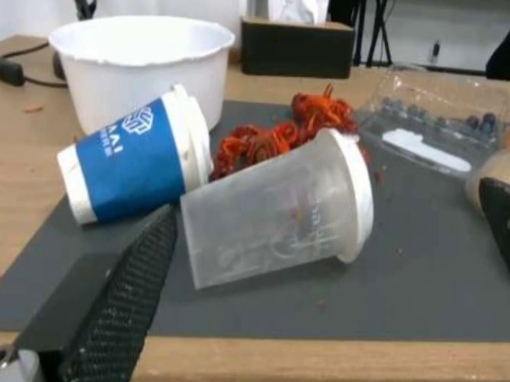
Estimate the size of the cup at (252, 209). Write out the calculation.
Real size ~ 14.6 cm
Edge pixels: (183, 222), (371, 189)
Apparent size = sqrt((371 - 183)**2 + (222 - 189)**2) = 191 px
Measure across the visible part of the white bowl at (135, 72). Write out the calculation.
Real size ~ 18.8 cm
Edge pixels: (66, 76), (226, 69)
Apparent size = sqrt((226 - 66)**2 + (76 - 69)**2) = 160 px
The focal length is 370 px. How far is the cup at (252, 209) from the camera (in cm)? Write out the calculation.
Depth = focal length * real size / apparent size = 370 * 14.6 / 191 = 28.3 cm
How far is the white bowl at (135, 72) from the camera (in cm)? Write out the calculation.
Depth = focal length * real size / apparent size = 370 * 18.8 / 160 = 43.5 cm
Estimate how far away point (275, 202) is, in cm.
28.0
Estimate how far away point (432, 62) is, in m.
2.840
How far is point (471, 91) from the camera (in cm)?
75.3
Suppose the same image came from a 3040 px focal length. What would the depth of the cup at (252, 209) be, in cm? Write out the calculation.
Depth = focal length * real size / apparent size = 3040 * 14.6 / 191 = 232.4 cm
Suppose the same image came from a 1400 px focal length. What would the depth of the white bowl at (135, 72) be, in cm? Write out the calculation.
Depth = focal length * real size / apparent size = 1400 * 18.8 / 160 = 164.5 cm
